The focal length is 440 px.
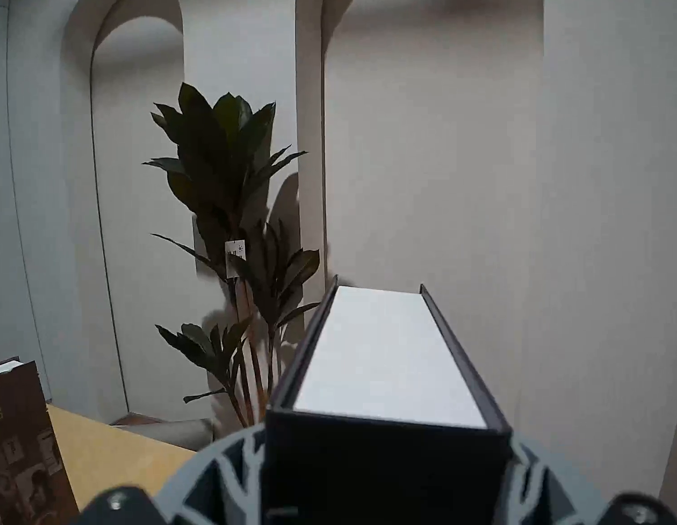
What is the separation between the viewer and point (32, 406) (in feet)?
1.580

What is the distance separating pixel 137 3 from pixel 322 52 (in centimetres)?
101.2

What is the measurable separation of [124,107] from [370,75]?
4.059 feet

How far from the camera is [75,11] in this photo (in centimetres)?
191.3

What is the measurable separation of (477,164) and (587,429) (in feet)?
3.131

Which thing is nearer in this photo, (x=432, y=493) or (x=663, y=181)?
(x=432, y=493)

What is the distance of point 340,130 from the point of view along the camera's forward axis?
5.527ft

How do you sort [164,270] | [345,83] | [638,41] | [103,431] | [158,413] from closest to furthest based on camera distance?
[103,431] → [638,41] → [345,83] → [164,270] → [158,413]

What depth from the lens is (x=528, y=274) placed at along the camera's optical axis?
1457mm

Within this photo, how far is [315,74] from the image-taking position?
1.619 metres

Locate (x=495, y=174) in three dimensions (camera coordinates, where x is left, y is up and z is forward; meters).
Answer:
(-0.527, 0.303, 1.462)

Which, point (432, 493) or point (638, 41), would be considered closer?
point (432, 493)

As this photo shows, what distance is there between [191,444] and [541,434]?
1.422m

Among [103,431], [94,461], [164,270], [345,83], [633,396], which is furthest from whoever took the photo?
[164,270]

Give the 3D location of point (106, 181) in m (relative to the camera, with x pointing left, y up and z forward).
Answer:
(1.169, 0.413, 2.219)

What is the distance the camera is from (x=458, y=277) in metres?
1.570

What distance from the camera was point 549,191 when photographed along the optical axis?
1234 mm

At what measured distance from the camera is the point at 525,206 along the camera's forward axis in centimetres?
143.0

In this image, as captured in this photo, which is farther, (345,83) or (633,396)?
(345,83)

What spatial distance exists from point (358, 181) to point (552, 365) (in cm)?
95.3

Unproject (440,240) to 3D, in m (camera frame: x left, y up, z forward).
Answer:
(-0.365, 0.085, 1.579)

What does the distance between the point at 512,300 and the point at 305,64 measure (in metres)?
1.104

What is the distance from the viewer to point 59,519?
1.630ft
